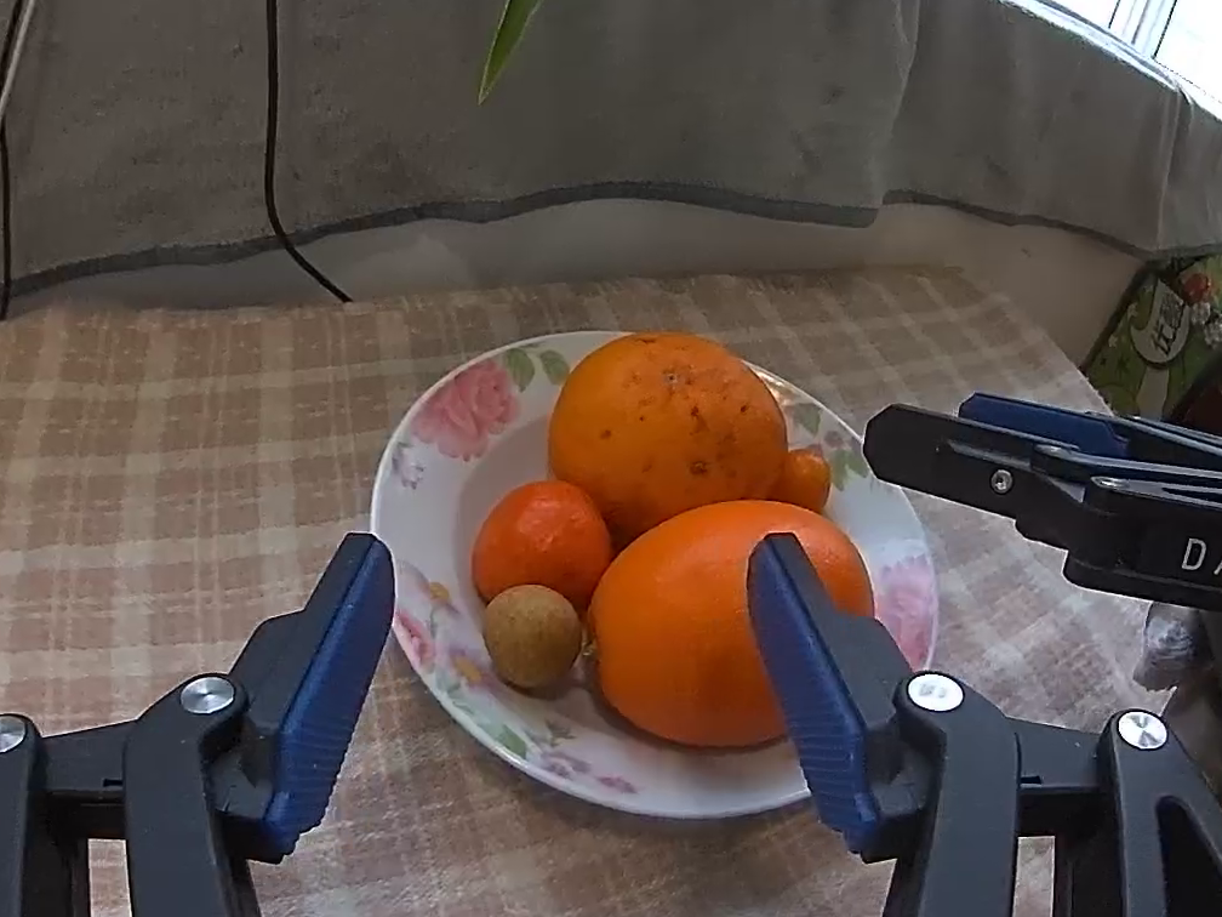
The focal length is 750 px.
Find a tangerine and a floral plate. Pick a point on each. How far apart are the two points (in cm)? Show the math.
Tangerine: pixel (662, 421), depth ≈ 21.2 cm
Floral plate: pixel (467, 438), depth ≈ 24.1 cm
Offset in the image plane ≈ 6.1 cm
Depth offset = 24.1 - 21.2 = 2.9 cm
Distance = sqrt(offset in the image plane^2 + depth offset^2) = sqrt(6.1^2 + 2.9^2) = 6.8 cm
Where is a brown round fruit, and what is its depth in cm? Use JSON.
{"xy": [535, 636], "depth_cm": 17.1}
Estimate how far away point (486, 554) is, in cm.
19.9
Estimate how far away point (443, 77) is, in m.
0.295
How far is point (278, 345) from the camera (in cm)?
29.1
